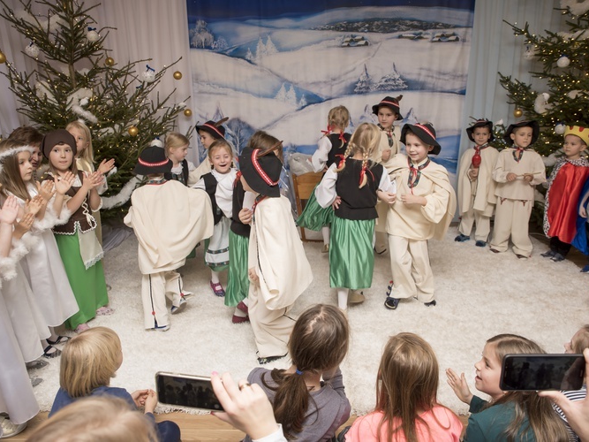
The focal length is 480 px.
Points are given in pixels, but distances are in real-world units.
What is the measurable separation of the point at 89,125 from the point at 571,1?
5223 mm

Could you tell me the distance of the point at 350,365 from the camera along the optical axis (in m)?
3.17

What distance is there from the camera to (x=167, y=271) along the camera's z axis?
371 cm

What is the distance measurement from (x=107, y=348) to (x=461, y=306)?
303cm

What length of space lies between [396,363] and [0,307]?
2.12 meters

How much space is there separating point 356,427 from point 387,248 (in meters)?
3.64

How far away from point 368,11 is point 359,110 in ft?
3.91

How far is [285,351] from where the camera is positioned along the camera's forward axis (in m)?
3.30

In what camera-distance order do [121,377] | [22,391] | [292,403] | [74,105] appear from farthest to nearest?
[74,105]
[121,377]
[22,391]
[292,403]

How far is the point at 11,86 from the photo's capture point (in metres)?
4.84

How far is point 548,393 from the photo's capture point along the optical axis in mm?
1244

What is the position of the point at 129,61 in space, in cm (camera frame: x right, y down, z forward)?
(-194, -187, 558)

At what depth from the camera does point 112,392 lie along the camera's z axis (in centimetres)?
186

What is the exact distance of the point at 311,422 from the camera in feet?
5.79

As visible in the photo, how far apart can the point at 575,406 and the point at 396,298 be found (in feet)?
9.16

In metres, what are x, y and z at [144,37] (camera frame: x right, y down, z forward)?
(-1.83, -2.24, 5.80)

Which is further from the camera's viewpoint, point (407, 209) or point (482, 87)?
point (482, 87)

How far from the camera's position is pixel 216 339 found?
11.5 ft

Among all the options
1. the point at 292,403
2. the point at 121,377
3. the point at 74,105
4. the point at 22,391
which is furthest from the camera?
the point at 74,105

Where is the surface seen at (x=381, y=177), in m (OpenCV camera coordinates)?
(0.66, -0.34, 3.66)

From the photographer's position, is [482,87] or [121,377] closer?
[121,377]

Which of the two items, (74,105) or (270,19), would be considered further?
(270,19)

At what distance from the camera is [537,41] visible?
530cm
